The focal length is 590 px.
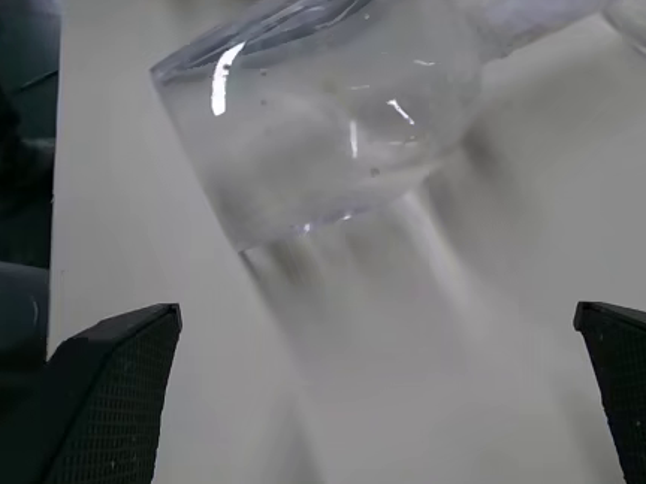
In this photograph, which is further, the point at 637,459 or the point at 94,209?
the point at 94,209

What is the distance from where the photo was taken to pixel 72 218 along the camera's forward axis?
0.691 ft

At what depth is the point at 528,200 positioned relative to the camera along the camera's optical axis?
183mm

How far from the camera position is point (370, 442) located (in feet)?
0.499

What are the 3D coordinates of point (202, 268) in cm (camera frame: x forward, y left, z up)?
(19.2, 3.9, -0.9)

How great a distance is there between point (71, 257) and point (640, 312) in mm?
174

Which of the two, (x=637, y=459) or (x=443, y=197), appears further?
(x=443, y=197)

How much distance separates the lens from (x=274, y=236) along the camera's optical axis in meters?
0.195

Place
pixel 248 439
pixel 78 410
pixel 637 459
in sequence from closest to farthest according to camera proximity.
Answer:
pixel 78 410 < pixel 637 459 < pixel 248 439

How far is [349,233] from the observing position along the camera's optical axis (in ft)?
0.628

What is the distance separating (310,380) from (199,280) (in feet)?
0.168

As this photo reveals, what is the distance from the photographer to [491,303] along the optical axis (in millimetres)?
167

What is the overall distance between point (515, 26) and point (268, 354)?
15.0 centimetres

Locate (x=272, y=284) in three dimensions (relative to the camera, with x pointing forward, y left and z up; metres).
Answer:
(0.185, 0.016, -0.013)

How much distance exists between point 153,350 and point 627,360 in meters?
0.070

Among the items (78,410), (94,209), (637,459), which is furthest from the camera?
(94,209)

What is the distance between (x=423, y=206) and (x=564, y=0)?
4.13 inches

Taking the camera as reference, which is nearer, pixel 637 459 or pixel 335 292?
pixel 637 459

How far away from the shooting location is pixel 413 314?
6.71 inches

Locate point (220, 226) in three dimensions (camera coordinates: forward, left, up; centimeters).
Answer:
(20.4, 3.5, 0.5)

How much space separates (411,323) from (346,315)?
0.064 feet

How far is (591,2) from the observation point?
0.224 meters

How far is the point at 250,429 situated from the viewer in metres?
0.159
